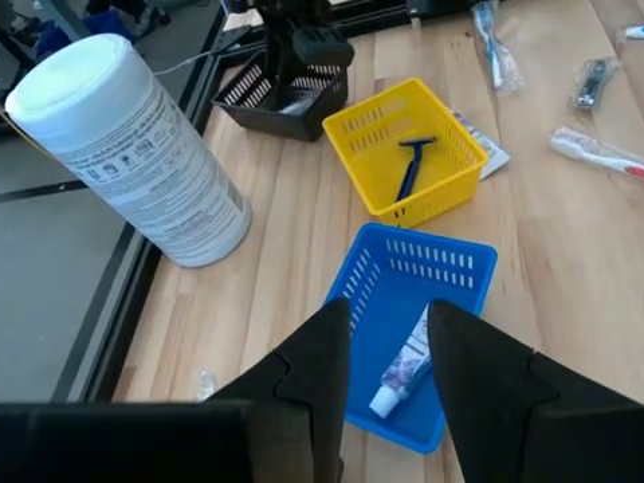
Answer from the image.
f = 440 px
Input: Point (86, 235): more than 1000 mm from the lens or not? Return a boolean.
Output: True
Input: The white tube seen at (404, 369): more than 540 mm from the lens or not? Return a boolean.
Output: False
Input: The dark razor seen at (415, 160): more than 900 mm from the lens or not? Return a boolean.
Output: False
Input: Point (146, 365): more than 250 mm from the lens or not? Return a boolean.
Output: True
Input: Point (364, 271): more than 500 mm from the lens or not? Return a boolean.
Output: False
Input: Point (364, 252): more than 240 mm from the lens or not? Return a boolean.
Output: True
